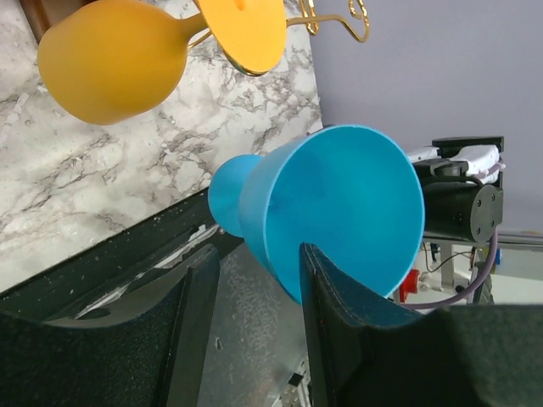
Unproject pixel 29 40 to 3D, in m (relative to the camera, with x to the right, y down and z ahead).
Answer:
(-0.245, -0.168, 0.329)

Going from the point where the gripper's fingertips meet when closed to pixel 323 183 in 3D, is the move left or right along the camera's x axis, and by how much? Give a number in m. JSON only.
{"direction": "right", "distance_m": 0.036}

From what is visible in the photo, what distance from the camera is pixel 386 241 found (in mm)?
175

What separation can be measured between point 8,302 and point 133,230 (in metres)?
0.149

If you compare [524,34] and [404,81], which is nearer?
[524,34]

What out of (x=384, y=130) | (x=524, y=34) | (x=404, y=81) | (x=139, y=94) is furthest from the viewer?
(x=384, y=130)

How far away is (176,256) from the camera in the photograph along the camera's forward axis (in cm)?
49.3

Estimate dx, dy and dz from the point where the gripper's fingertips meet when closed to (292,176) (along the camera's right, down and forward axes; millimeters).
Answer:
(18, -37, 51)

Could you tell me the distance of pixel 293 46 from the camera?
73.0 cm

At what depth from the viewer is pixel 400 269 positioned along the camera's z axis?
0.530 ft

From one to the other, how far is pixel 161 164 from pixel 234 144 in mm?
160

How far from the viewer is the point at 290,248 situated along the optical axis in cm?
20.3

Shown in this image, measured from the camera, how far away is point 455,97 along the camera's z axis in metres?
0.718

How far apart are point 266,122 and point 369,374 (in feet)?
2.109

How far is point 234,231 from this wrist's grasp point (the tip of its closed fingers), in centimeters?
15.0

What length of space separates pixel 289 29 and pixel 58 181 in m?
0.575

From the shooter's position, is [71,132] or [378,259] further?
[71,132]

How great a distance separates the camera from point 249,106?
0.617 metres

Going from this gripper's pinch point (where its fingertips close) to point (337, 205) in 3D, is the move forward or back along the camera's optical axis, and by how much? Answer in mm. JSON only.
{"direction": "forward", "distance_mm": 49}

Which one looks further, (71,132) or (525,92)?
(525,92)

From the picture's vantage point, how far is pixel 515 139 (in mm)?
691

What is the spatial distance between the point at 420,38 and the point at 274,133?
1.239ft

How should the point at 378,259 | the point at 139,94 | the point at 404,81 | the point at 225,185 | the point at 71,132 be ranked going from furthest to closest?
the point at 404,81 > the point at 71,132 > the point at 225,185 > the point at 139,94 > the point at 378,259

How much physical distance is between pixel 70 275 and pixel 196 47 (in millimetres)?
367

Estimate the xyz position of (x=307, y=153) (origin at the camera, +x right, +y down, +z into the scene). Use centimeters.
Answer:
(1.8, -2.9, 17.8)

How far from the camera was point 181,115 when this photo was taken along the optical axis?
49.1 cm

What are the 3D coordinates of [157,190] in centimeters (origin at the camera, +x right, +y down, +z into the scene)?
(-16.3, -2.5, 46.2)
